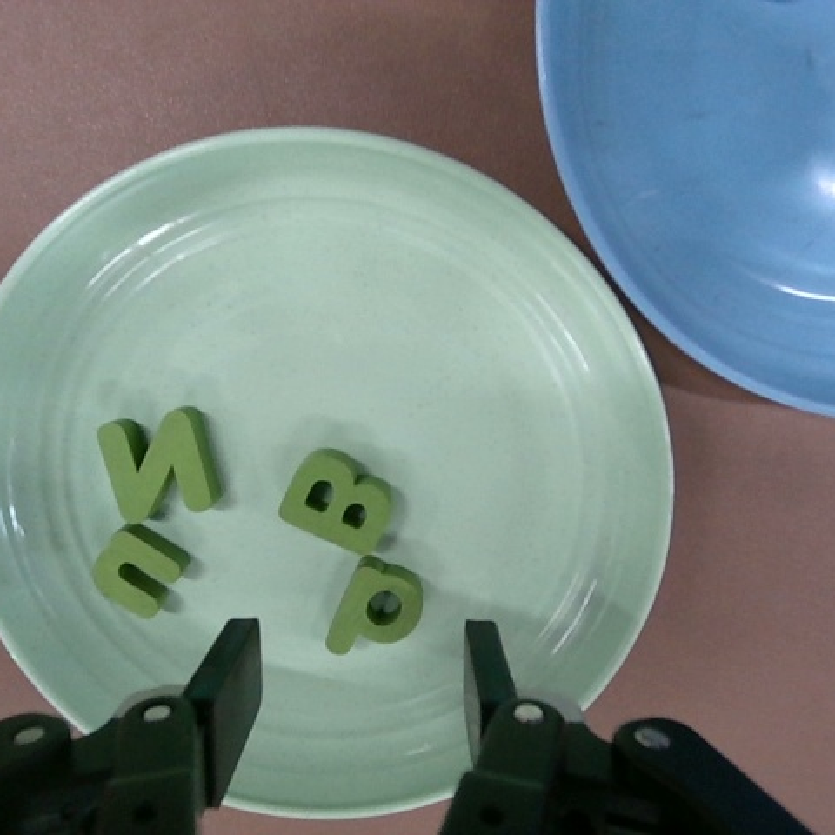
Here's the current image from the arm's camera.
Up-down offset from the TCP line to the green plate located at (293, 242), per the wrist camera in cm? Digits only. Use signs: + is down.
-11.1

sideways offset the green plate located at (293, 242) vs gripper
(in cm) Digits only. Use signs: + is right.
-2.0

How far ahead of the fingertips is the green plate located at (293, 242), measured along the gripper's pointing direction in cm? Digits only.
3.4

